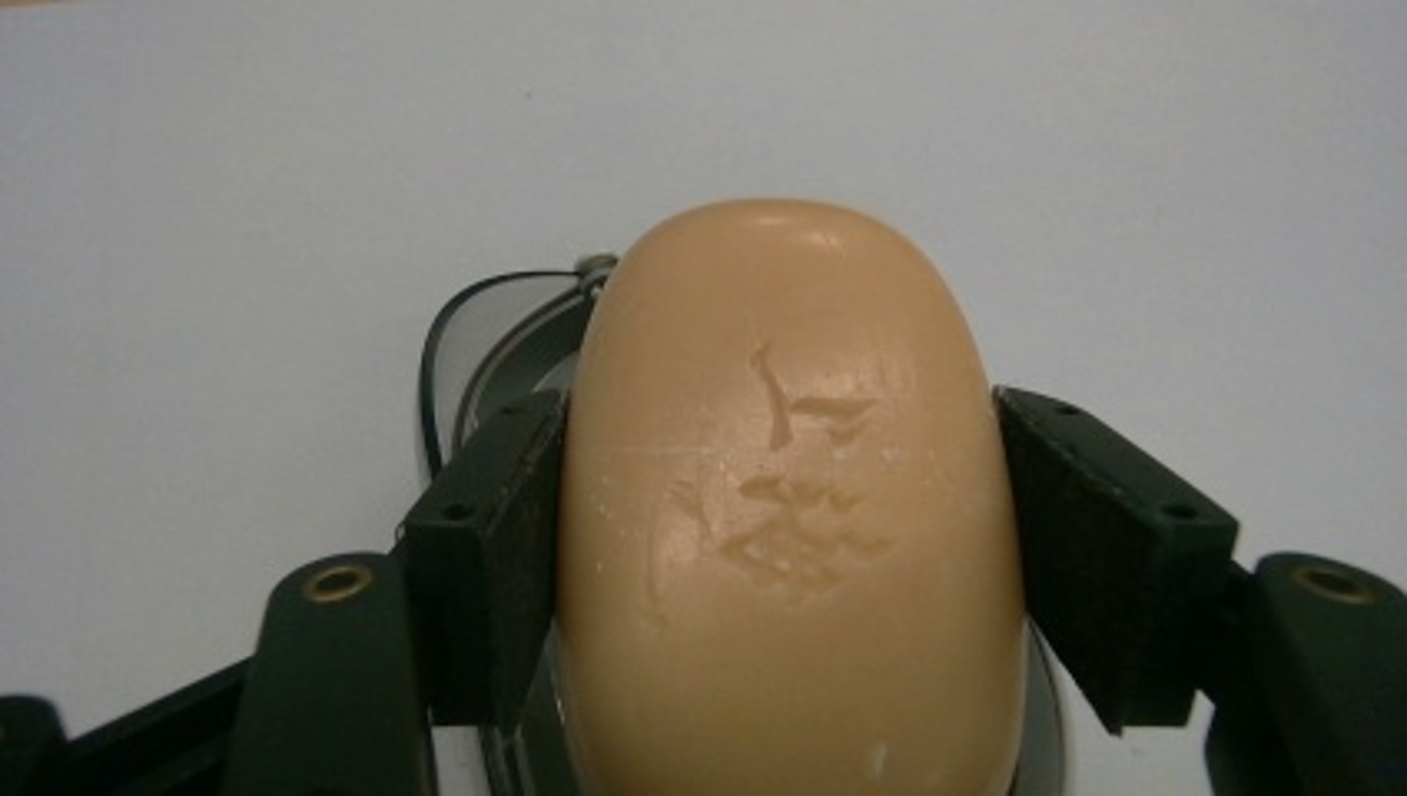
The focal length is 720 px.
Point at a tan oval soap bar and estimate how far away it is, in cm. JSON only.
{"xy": [794, 615], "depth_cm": 7.4}
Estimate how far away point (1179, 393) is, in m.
0.20
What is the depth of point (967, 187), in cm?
23.3
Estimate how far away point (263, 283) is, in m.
0.20
